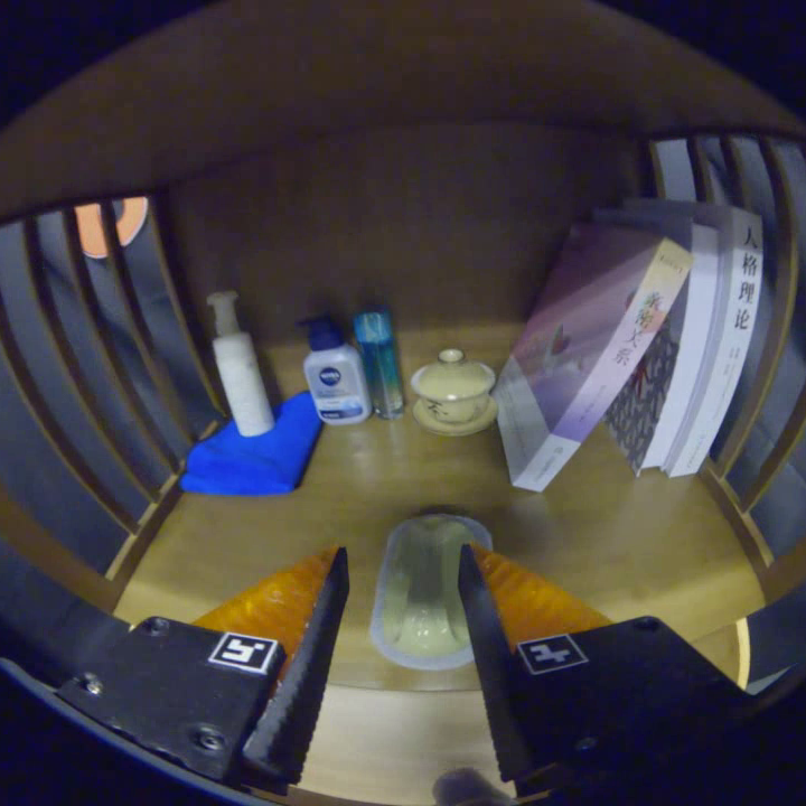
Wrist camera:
Query: How far does the camera sit from the folded blue cloth?
A. 17.8cm B. 32.5cm C. 9.8cm D. 59.0cm
Result: B
Query: The wooden back panel or the tall white pump bottle at 241,365, which one's closer?
A. the tall white pump bottle B. the wooden back panel
Result: B
Query: Roughly how far is the wooden back panel at 402,224 from the slim blue bottle at 380,358 in the actual scene?
A. 24.7cm B. 15.6cm C. 39.0cm
Result: B
Query: How do the leaning book and the slim blue bottle at 380,358 compare, which is closer to the camera?
A. the slim blue bottle B. the leaning book
Result: B
